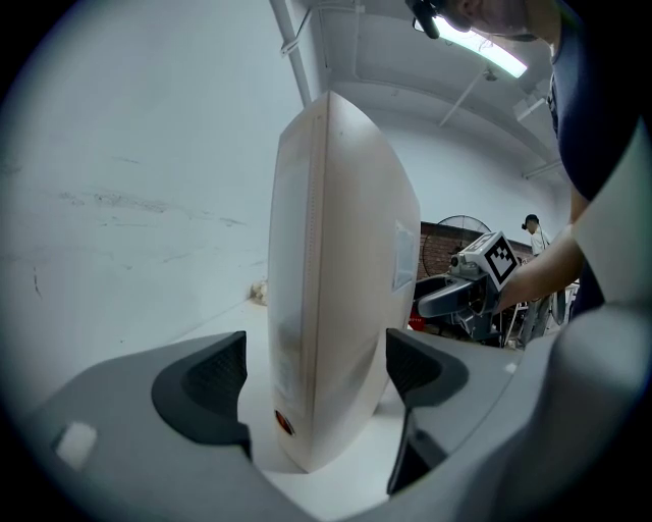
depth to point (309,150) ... 6.8 cm.
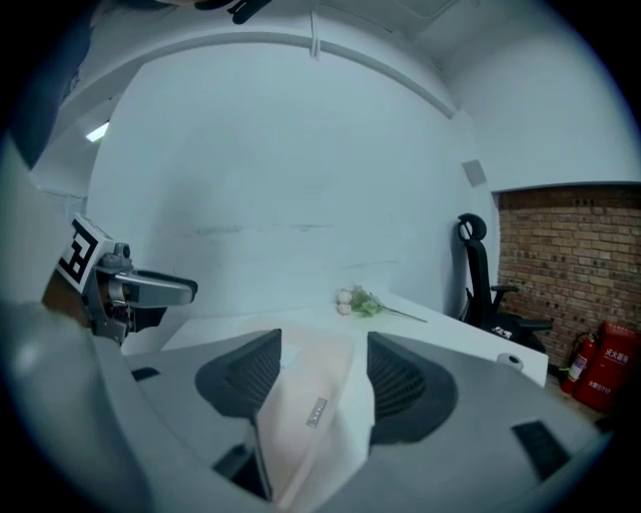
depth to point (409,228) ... 66.4 cm.
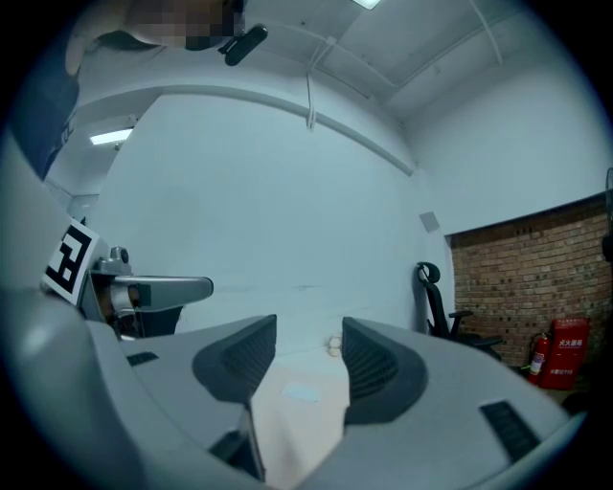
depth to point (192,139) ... 47.5 cm.
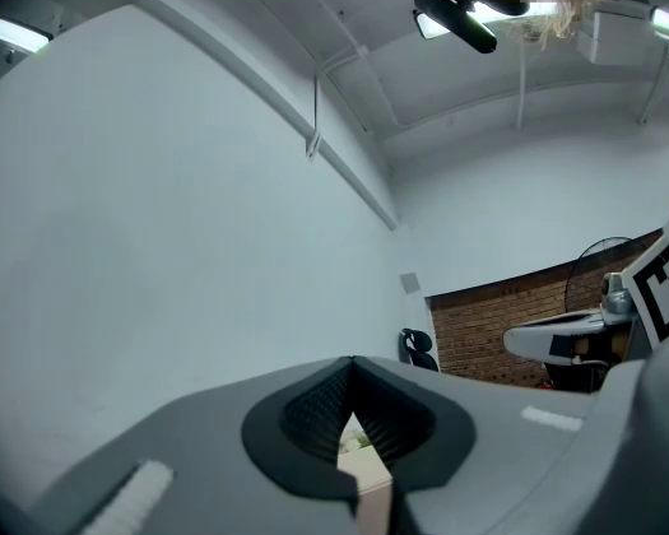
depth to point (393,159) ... 222.7 cm.
